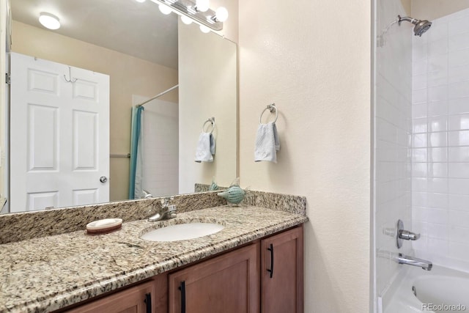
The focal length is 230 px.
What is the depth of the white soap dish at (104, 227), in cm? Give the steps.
Edges: (85, 229), (122, 223)
True size ≈ 14.8 cm
Size in pixels = √((122 - 85)² + (229 - 223)²) = 37 px
Distance = focal length × true size / size in pixels = 230 × 14.8 / 37 = 92.0 cm
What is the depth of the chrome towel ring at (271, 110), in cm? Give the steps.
Edges: (273, 103), (273, 122)
True size ≈ 11.6 cm
Size in pixels = 122 - 103 = 19 px
Distance = focal length × true size / size in pixels = 230 × 11.6 / 19 = 140.4 cm
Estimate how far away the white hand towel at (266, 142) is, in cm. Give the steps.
Edges: (270, 121), (268, 161)
True size ≈ 23.0 cm
Size in pixels = √((270 - 268)² + (161 - 121)²) = 40 px
Distance = focal length × true size / size in pixels = 230 × 23.0 / 40 = 132.2 cm
